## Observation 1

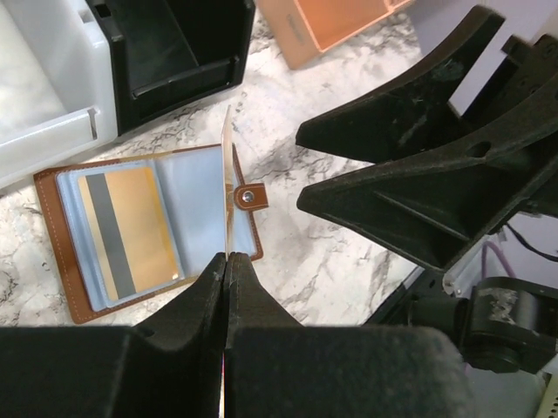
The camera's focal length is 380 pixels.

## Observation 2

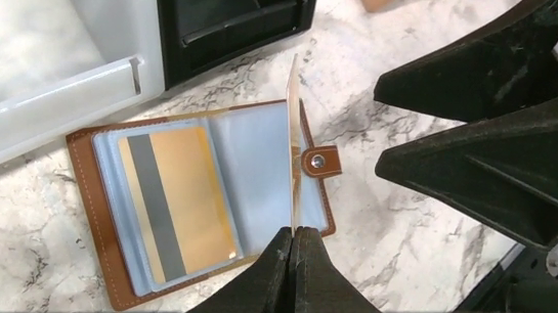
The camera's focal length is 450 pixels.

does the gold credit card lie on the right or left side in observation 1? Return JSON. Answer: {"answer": "left"}
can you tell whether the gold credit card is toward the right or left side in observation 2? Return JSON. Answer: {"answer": "left"}
